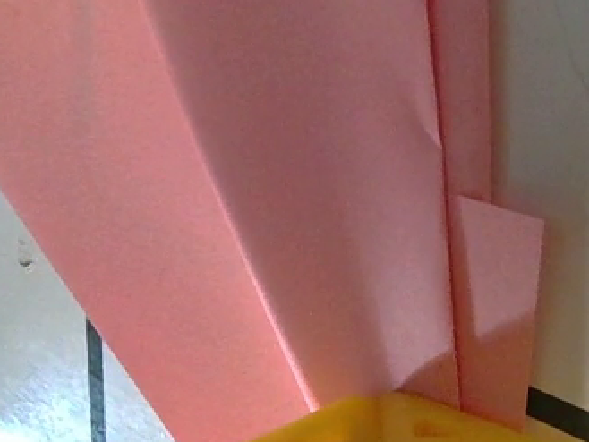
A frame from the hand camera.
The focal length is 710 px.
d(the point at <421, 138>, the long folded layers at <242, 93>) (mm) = 24
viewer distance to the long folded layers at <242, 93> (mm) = 86
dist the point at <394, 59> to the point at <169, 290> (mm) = 55
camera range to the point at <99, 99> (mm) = 105
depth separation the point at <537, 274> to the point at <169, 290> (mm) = 37
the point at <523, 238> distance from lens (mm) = 72
